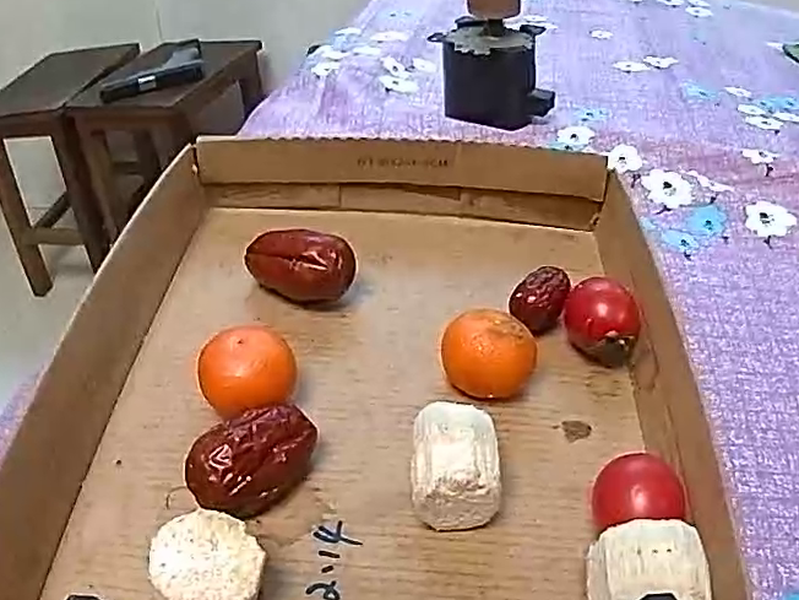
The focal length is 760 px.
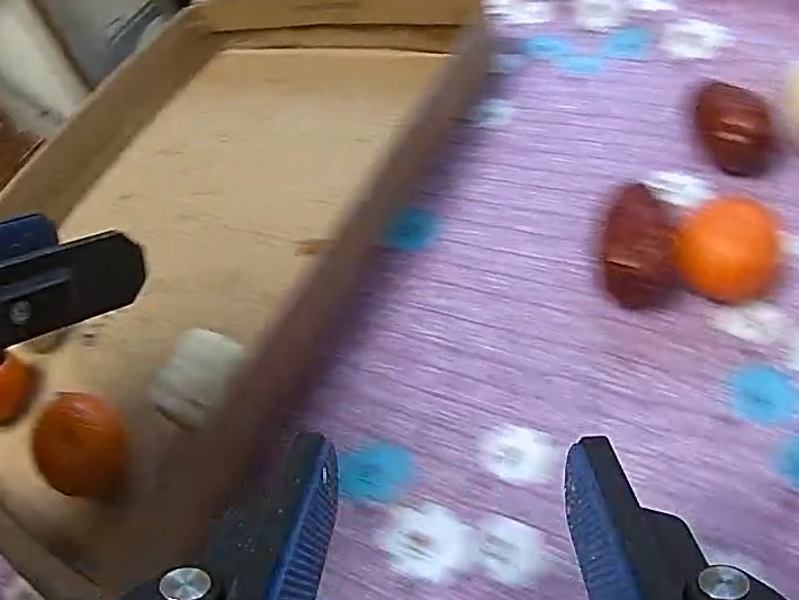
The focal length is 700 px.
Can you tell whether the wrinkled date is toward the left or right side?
right

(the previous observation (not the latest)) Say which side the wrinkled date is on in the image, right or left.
left

